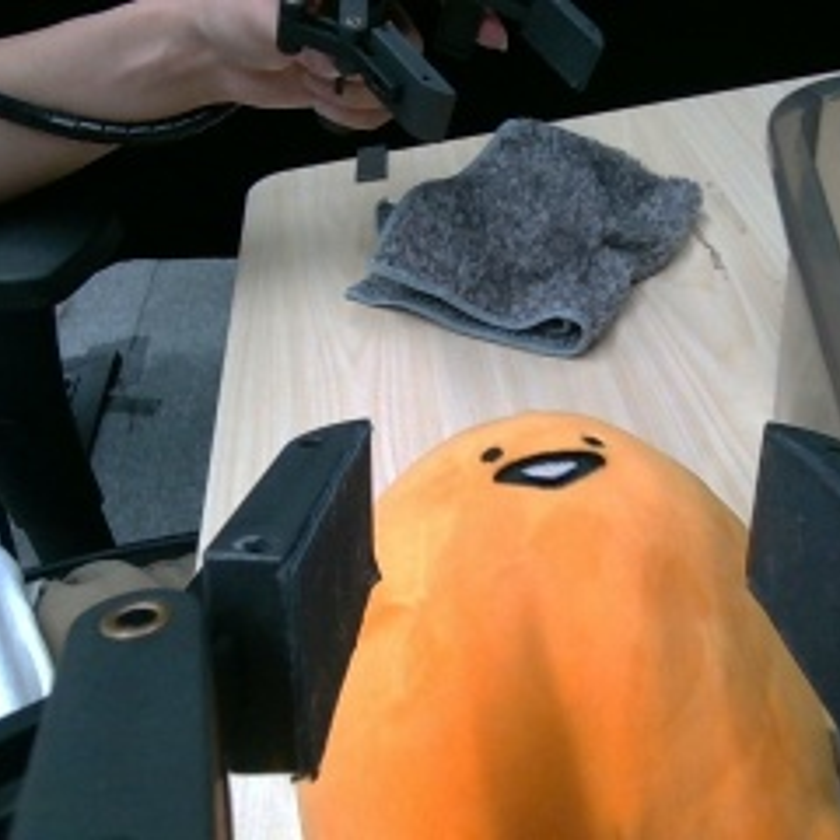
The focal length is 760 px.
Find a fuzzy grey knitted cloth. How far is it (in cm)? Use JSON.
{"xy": [519, 246], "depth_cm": 37.7}
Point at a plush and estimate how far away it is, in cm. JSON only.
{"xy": [579, 701], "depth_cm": 14.4}
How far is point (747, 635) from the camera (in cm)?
16.8
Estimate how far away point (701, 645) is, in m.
0.16
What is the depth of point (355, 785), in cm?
14.9
